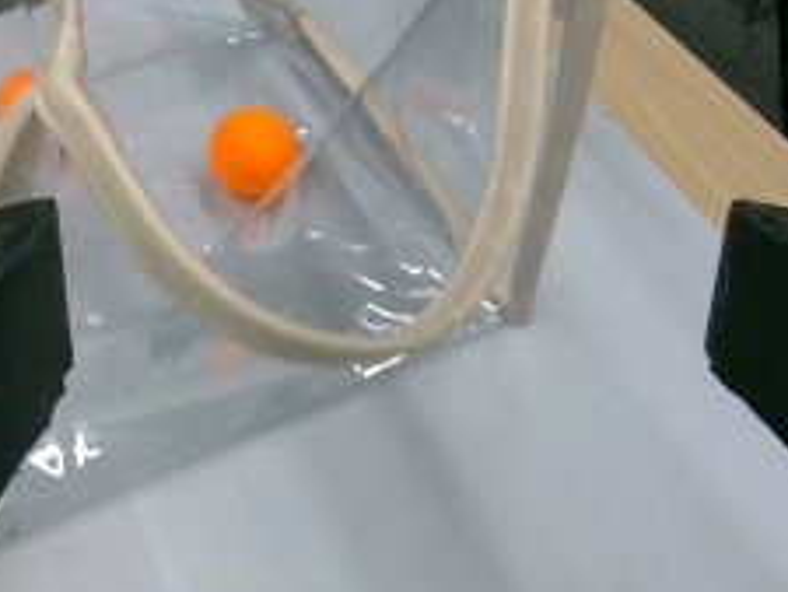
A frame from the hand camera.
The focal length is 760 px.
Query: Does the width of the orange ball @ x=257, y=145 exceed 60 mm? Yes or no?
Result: no
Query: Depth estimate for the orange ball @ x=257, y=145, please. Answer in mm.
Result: 329 mm
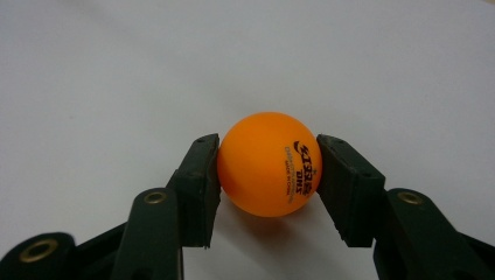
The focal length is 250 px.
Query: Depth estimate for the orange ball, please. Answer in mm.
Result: 70 mm
